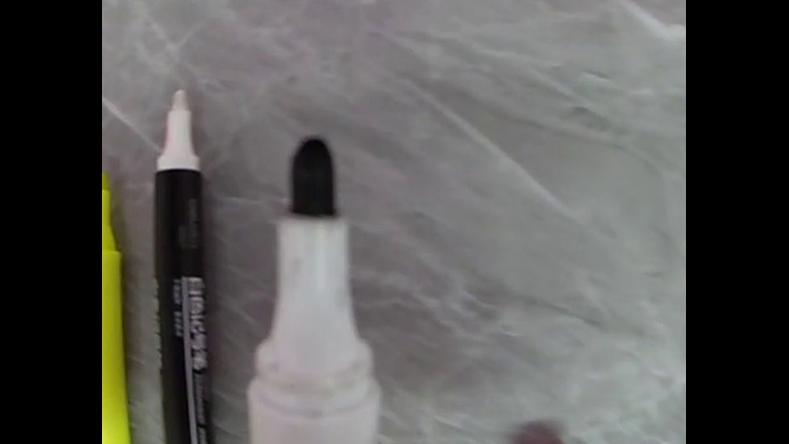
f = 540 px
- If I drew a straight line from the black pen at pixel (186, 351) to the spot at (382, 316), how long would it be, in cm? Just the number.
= 5.7
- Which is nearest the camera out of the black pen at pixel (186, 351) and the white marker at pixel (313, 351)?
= white marker
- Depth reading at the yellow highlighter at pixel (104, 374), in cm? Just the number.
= 14.0
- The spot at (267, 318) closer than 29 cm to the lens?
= yes
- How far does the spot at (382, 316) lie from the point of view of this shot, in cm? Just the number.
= 15.2
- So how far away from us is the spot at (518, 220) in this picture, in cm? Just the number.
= 15.3
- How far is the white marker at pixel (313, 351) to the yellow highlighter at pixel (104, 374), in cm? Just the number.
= 12.4
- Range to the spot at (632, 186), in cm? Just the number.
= 15.3
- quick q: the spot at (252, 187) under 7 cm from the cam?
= no
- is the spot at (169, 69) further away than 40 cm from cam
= no
